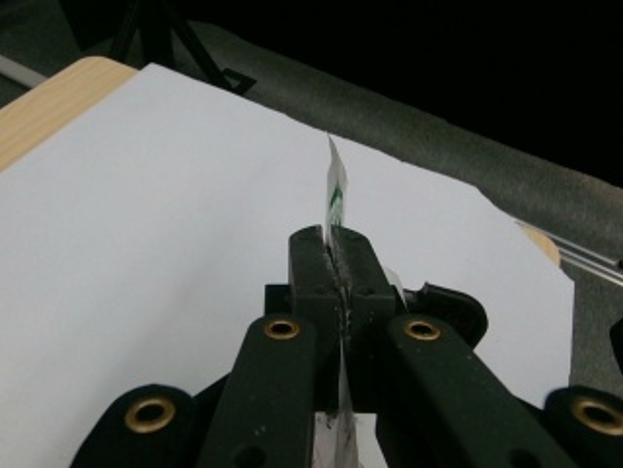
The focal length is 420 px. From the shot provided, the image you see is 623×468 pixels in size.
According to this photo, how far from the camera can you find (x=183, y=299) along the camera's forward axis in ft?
1.064

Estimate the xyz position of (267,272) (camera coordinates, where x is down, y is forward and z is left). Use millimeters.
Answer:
(31, 349, 37)

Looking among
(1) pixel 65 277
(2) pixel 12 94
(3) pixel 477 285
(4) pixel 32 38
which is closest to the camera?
(1) pixel 65 277

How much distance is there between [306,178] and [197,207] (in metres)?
0.110

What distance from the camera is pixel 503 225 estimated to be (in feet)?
1.359

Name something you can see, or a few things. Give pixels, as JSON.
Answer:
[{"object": "bag", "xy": [335, 192]}]

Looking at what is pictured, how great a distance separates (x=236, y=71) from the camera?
1.647 meters

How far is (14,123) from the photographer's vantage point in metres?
0.438

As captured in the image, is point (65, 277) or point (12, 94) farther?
point (12, 94)

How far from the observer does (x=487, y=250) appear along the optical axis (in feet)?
1.291

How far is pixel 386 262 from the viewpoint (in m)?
0.372

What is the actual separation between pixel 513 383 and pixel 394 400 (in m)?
0.299

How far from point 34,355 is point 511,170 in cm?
154.5

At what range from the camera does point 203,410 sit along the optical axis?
0.200 ft

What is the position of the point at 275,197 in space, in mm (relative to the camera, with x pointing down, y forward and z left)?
(-34, 397, 34)

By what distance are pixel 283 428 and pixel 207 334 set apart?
0.899 ft

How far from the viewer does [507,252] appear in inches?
15.57

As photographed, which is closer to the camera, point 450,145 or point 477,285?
point 477,285
